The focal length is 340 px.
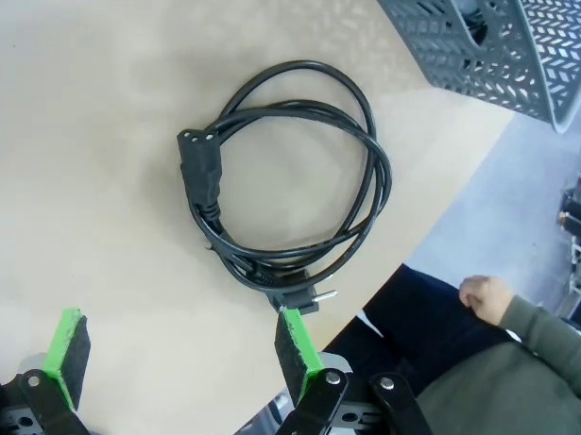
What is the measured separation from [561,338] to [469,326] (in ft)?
0.58

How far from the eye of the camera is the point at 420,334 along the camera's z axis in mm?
590

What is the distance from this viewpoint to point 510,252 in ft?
7.01

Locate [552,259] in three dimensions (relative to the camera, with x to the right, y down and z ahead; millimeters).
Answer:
(2550, 396, 2646)

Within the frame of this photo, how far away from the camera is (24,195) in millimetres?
174

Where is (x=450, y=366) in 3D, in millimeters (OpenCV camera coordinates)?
(270, 251, 501)

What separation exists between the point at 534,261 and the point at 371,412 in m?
3.16

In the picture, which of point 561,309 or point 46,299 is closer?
point 46,299

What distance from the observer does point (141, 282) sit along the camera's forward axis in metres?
0.23

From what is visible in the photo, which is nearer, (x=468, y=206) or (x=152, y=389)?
(x=152, y=389)

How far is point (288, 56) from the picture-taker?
0.21m

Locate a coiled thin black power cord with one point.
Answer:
(289,175)

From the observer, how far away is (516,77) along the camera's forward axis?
0.557 ft

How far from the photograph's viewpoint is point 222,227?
22.6 centimetres

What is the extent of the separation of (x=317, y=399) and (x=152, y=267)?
7.28 inches

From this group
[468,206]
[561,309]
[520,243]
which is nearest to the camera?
[468,206]

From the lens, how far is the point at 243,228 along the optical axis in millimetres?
251

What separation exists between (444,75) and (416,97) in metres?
0.04
